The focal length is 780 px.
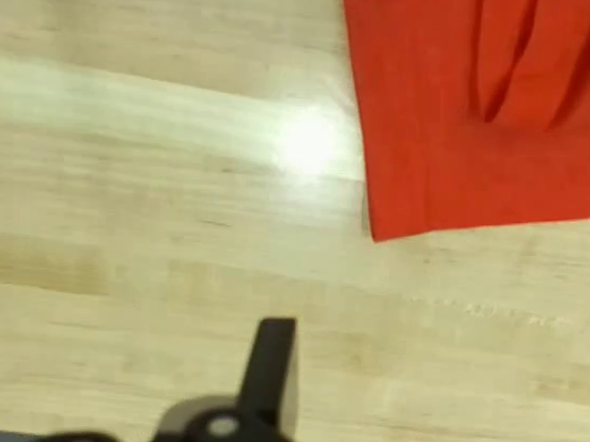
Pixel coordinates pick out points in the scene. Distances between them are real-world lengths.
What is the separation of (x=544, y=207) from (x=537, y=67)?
2.39 inches

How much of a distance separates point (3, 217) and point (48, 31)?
0.08 metres

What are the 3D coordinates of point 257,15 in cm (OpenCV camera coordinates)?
(-1.3, -7.1, 28.0)

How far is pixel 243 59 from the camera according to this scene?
0.949 feet

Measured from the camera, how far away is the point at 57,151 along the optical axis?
0.31 metres

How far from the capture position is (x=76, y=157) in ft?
1.03

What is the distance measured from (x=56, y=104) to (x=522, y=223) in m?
0.19

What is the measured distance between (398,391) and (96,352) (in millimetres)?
142

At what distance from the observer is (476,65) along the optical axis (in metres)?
0.28

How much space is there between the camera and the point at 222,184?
31.7cm

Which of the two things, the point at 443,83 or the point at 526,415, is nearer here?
the point at 443,83

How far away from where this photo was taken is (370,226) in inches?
12.78

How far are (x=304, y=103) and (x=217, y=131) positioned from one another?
0.04 m

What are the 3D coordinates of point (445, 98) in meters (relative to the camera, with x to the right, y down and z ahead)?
(0.056, -0.045, 0.290)

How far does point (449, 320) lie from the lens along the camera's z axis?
0.35m

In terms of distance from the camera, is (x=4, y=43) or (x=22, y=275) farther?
(x=22, y=275)

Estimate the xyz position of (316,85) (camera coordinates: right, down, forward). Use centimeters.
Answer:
(0.9, -5.0, 29.3)

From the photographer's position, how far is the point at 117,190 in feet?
1.05

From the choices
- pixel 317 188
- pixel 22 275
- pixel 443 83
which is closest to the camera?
pixel 443 83

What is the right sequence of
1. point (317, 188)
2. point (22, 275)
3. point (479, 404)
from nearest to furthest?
point (317, 188) < point (22, 275) < point (479, 404)

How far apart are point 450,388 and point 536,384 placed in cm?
4.2

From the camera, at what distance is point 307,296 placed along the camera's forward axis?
0.34 meters
